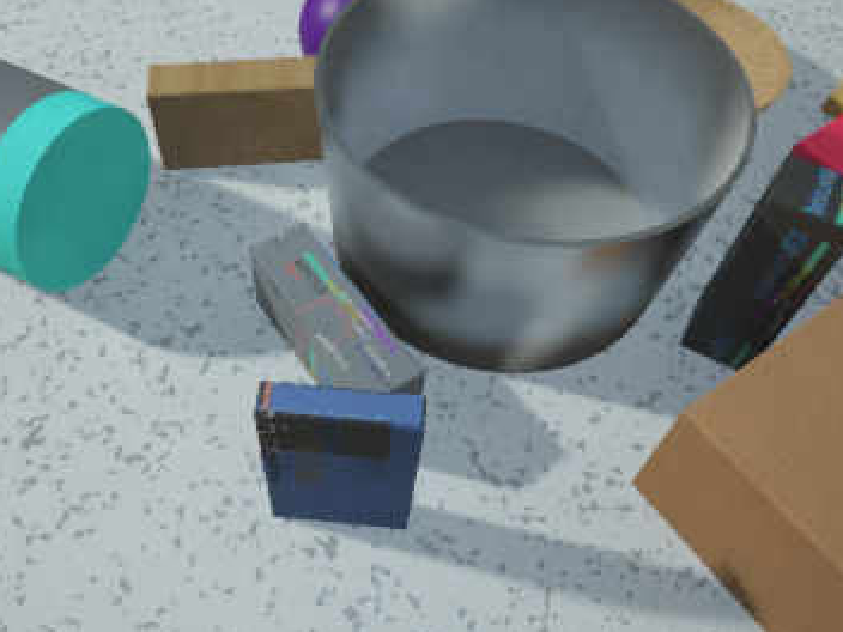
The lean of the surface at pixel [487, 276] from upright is 4 degrees.
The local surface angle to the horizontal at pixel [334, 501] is 90 degrees.
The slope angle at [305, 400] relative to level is 0 degrees.
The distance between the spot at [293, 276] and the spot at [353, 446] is 7 cm.
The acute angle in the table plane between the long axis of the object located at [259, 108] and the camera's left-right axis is 8 degrees.
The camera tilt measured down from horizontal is 57 degrees.
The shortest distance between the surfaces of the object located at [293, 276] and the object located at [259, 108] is 5 cm.
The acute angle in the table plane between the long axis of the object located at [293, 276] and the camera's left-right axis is 53 degrees.
